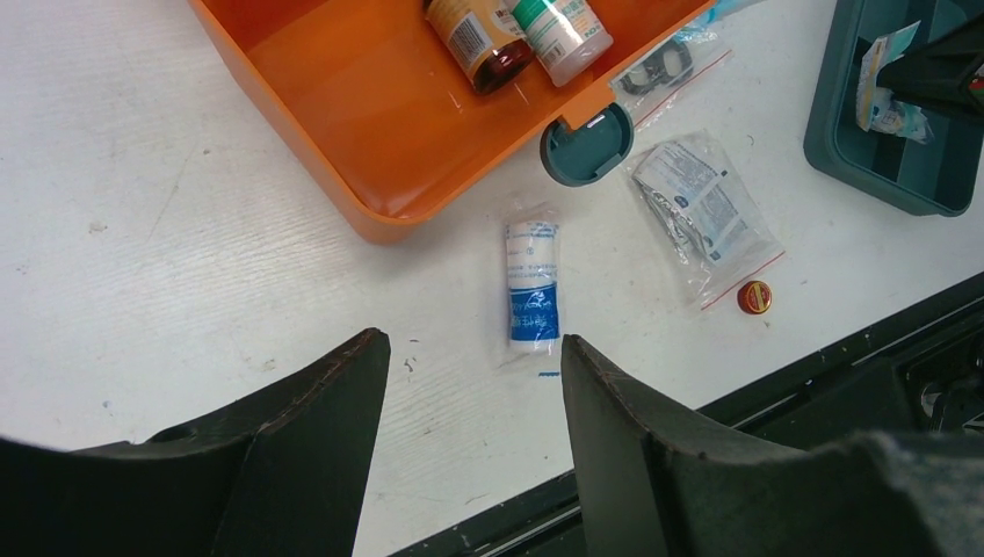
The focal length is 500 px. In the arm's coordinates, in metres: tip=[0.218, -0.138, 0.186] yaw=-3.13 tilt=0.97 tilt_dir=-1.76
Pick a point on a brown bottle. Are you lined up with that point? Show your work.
Brown bottle: at (476, 26)
Going straight down, the gripper lands at: (405, 327)
Error right in the image: about 0.031 m
Error up in the image: about 0.176 m
Image right, in the arm's axes = (cos(yaw), sin(yaw)) = (cos(-3.13), sin(-3.13)) = (-1.000, -0.012)
Image up, in the arm's axes = (-sin(yaw), cos(yaw)) = (0.012, -1.000)
Move = error right * image right + error up * image up = 0.031 * (-1.000, -0.012) + 0.176 * (0.012, -1.000) = (-0.029, -0.176) m
Target = tip + move = (0.218, -0.138) + (-0.029, -0.176) = (0.189, -0.314) m
Length of the move = sqrt((-0.029)^2 + (-0.176)^2) = 0.178 m
Lined up (within 0.02 m)? 0.178 >= 0.02, so no
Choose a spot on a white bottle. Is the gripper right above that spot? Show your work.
White bottle: at (569, 37)
Going straight down, the gripper lands at: (405, 327)
Error right in the image: about 0.090 m
Error up in the image: about 0.178 m
Image right, in the arm's axes = (cos(yaw), sin(yaw)) = (cos(-3.13), sin(-3.13)) = (-1.000, -0.012)
Image up, in the arm's axes = (-sin(yaw), cos(yaw)) = (0.012, -1.000)
Move = error right * image right + error up * image up = 0.090 * (-1.000, -0.012) + 0.178 * (0.012, -1.000) = (-0.088, -0.179) m
Target = tip + move = (0.218, -0.138) + (-0.088, -0.179) = (0.130, -0.317) m
Length of the move = sqrt((-0.088)^2 + (-0.179)^2) = 0.199 m
Lined up (within 0.02 m)? 0.199 >= 0.02, so no
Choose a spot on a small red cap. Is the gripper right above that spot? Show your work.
Small red cap: at (757, 293)
Going straight down, the gripper lands at: (405, 327)
Error right in the image: about 0.267 m
Error up in the image: about 0.027 m
Image right, in the arm's axes = (cos(yaw), sin(yaw)) = (cos(-3.13), sin(-3.13)) = (-1.000, -0.012)
Image up, in the arm's axes = (-sin(yaw), cos(yaw)) = (0.012, -1.000)
Move = error right * image right + error up * image up = 0.267 * (-1.000, -0.012) + 0.027 * (0.012, -1.000) = (-0.267, -0.030) m
Target = tip + move = (0.218, -0.138) + (-0.267, -0.030) = (-0.049, -0.168) m
Length of the move = sqrt((-0.267)^2 + (-0.030)^2) = 0.269 m
Lined up (within 0.02 m)? 0.269 >= 0.02, so no
